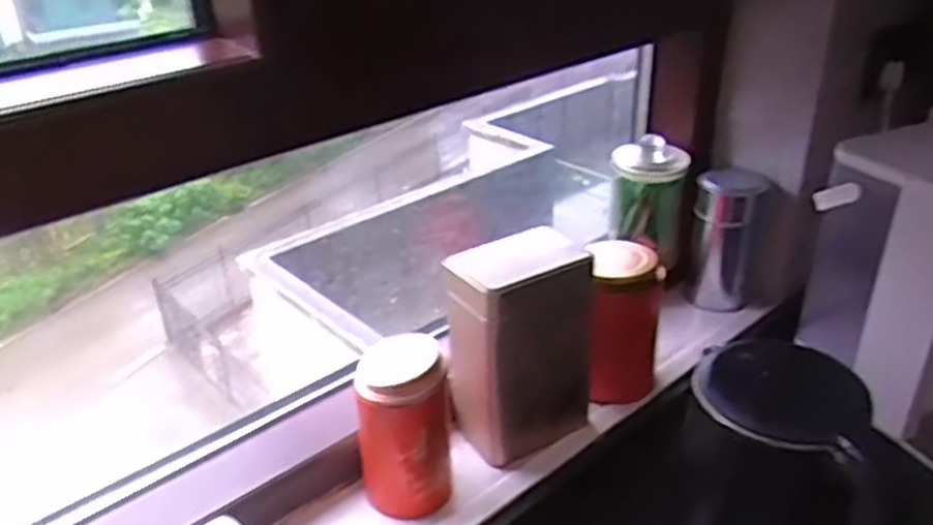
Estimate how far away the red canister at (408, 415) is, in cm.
72.2
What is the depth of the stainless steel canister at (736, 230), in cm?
101.1
